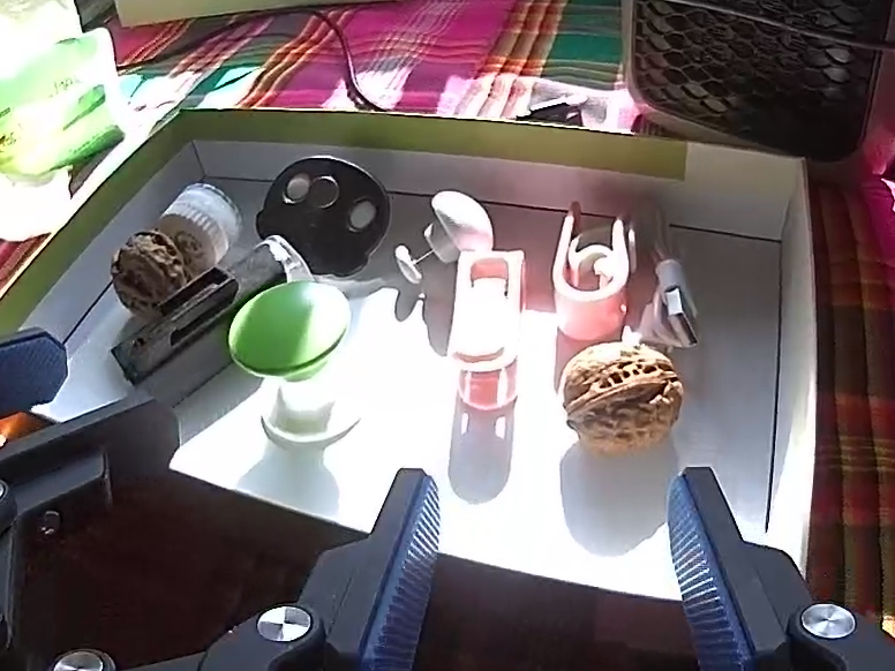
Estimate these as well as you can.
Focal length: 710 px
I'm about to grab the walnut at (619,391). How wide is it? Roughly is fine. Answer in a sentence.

A grasp on the walnut at (619,391) requires a jaw opening of about 3 centimeters.

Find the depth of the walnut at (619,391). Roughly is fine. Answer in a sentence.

By my estimate, the walnut at (619,391) is 17 centimeters from the camera.

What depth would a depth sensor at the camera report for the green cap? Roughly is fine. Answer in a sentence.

The camera sees the green cap at a depth of 17 centimeters.

